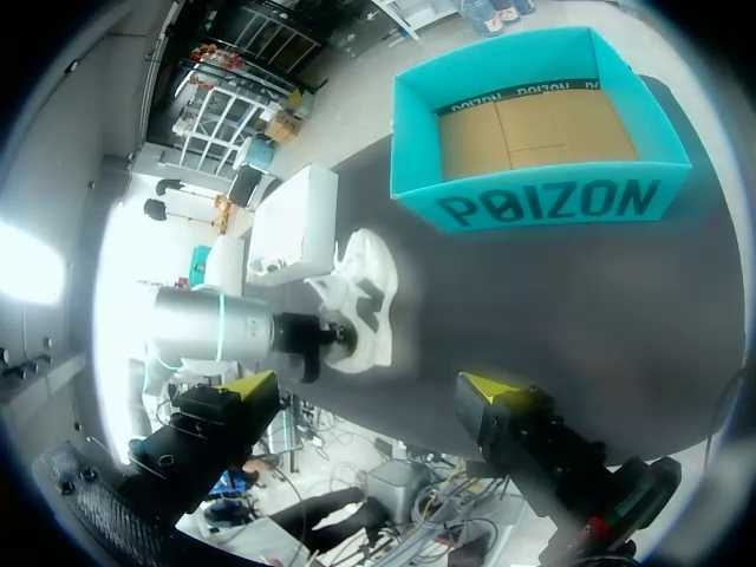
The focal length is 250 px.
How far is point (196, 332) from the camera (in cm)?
26.3
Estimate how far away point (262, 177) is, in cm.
154.6
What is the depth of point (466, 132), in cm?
40.1
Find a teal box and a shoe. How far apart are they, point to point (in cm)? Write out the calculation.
Teal box: pixel (494, 200), depth ≈ 27.0 cm
Shoe: pixel (358, 292), depth ≈ 45.0 cm
Gap in the image plane ≈ 21.2 cm
Depth gap = 45.0 - 27.0 = 18.0 cm
Distance = sqrt(gap in the image plane^2 + depth gap^2) = sqrt(21.2^2 + 18.0^2) = 27.8 cm
